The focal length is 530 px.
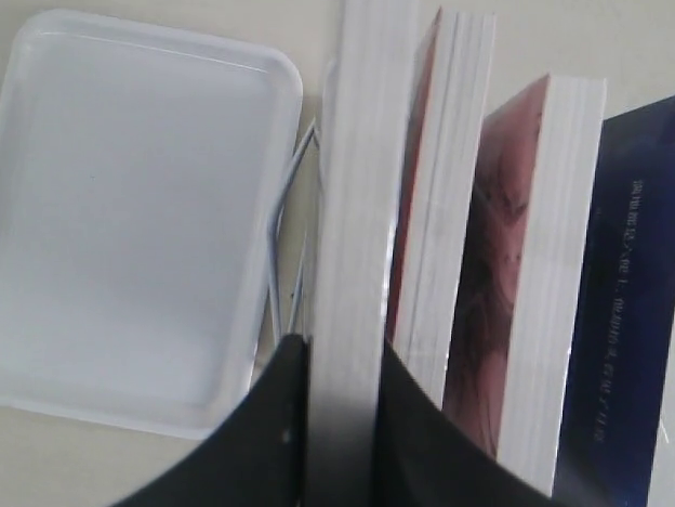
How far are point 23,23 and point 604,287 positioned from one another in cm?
39.6

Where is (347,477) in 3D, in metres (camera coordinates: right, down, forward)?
(0.002, 0.035, 0.085)

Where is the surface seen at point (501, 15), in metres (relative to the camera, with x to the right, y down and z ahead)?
(0.114, -0.166, 0.369)

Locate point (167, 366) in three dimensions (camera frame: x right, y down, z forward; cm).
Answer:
(-11.4, 7.5, 36.1)

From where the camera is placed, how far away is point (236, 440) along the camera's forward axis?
77 mm

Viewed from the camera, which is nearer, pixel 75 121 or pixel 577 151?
pixel 577 151

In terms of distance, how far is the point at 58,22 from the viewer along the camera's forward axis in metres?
0.361

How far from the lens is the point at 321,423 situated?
8.4 centimetres

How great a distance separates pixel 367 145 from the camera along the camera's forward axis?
7.9 centimetres

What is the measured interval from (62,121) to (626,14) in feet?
1.301

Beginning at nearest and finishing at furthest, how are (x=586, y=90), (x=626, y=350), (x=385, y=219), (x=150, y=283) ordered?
(x=385, y=219)
(x=586, y=90)
(x=626, y=350)
(x=150, y=283)

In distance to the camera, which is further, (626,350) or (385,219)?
(626,350)

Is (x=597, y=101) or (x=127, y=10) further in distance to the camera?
(x=127, y=10)

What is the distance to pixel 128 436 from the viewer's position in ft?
1.193

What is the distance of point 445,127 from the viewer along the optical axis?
5.93 inches

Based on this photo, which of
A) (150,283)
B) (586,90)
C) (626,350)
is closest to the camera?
(586,90)

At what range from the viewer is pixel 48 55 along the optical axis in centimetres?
36.3

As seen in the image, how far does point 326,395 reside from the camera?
8.4 cm

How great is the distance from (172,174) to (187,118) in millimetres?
40

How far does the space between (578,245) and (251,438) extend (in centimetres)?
11.3

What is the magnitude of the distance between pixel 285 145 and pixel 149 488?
0.315 m

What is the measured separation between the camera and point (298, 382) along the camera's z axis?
9.5 cm

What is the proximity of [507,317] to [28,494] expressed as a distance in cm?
35.8
